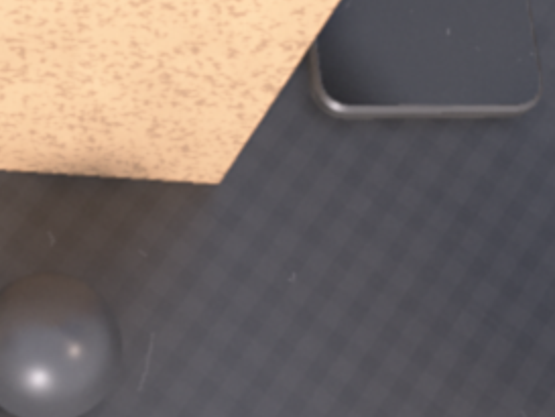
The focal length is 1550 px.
Let me know the depth of the point at 122,153.
approx. 462 mm

Please tell me the depth of the point at 350,387 as seen from the camera.
approx. 480 mm

need distance the point at 110,53 to the point at 98,131
approx. 56 mm

Judging by depth only, is the point at 460,267 nearer to the viewer than the point at 110,53? Write 1 for yes and 0 for no.
0

The point at 350,387 to the point at 499,72, how far?
approx. 117 mm

Give me the range from the camera to the point at 98,131.
approx. 444 mm

Report the depth value at the point at 438,41.
approx. 515 mm

